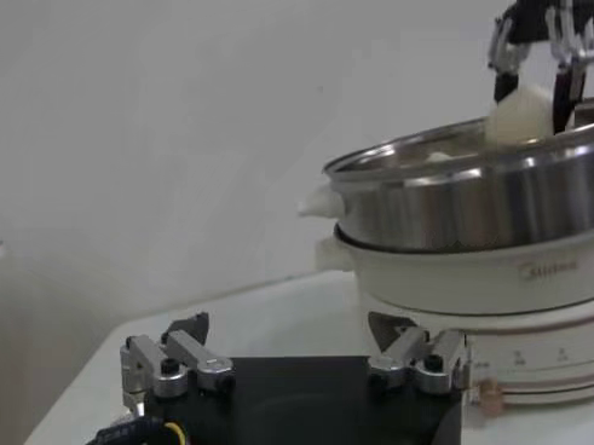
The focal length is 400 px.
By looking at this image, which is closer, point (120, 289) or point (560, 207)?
point (560, 207)

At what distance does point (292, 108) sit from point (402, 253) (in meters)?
0.431

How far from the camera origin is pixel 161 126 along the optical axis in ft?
2.246

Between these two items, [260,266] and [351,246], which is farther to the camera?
[260,266]

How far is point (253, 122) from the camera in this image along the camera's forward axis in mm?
696

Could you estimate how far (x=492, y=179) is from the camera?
0.964ft

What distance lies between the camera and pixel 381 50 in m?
0.684

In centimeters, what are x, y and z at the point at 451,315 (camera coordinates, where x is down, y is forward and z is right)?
(7.8, 34.1, 12.9)

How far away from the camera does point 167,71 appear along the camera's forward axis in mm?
666

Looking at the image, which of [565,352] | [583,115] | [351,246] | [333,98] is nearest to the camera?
[565,352]

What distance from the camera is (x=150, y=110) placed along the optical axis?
677 millimetres

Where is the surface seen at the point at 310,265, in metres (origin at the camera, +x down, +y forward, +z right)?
(0.082, 0.759, 0.024)

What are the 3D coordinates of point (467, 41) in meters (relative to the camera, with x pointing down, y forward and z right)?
(-0.303, 0.688, 0.285)

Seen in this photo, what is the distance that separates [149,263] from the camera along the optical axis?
0.735 metres

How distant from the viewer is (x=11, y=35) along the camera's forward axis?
24.86 inches

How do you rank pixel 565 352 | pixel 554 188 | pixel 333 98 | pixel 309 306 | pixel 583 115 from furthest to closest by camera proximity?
pixel 333 98 > pixel 309 306 > pixel 583 115 > pixel 565 352 > pixel 554 188

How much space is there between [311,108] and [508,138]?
0.355 meters

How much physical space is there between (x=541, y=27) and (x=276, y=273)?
535mm

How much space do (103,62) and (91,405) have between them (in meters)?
0.539

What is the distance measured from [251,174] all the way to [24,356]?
0.589 m

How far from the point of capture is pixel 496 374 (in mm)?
329

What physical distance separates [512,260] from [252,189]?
0.487 meters

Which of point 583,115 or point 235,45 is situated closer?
point 583,115
